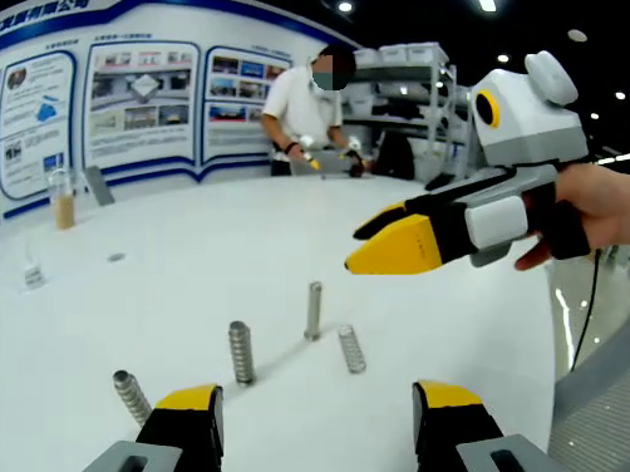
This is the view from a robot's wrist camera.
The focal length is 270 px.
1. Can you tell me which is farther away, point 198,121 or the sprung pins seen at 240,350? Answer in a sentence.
Between the sprung pins seen at 240,350 and point 198,121, the one that lies farther from the camera is point 198,121.
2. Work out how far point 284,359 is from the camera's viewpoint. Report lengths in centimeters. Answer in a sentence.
The distance between the lens and point 284,359 is 21.2 cm.
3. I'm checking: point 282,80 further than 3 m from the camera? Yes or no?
no
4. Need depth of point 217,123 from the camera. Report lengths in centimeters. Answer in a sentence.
From where the picture was taken, point 217,123 is about 210.6 cm away.
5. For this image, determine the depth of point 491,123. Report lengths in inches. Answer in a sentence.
The distance between the lens and point 491,123 is 5.4 in.
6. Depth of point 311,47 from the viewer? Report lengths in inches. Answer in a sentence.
Relative to the camera, point 311,47 sits at a depth of 99.0 in.
